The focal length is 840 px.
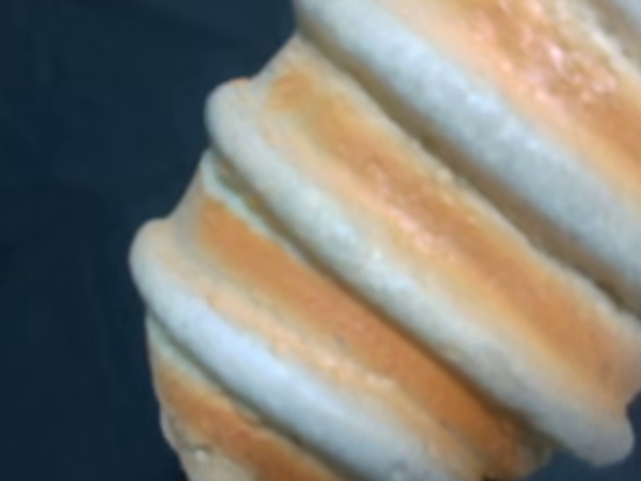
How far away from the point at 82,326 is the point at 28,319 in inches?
0.78

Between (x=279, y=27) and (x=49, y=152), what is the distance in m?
0.096

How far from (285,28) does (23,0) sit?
3.69 inches

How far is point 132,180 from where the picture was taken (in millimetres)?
313

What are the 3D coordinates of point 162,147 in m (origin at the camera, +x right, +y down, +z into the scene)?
(-0.059, -0.034, 0.313)

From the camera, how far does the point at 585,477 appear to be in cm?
37.4

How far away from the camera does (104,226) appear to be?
1.032 feet

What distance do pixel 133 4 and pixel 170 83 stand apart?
0.100ft

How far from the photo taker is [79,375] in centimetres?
32.5

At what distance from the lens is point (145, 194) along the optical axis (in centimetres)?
31.4

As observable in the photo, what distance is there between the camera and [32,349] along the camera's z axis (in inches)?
12.62

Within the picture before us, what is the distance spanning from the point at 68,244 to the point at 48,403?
63mm

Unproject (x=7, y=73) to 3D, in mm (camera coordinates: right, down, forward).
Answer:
(-113, -60, 304)

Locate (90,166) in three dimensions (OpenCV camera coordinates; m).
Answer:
(-0.085, -0.028, 0.312)

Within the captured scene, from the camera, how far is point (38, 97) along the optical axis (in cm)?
30.7

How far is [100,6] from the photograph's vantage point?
0.305m

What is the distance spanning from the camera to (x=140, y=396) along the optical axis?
0.330 m

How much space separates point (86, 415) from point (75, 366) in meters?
0.021
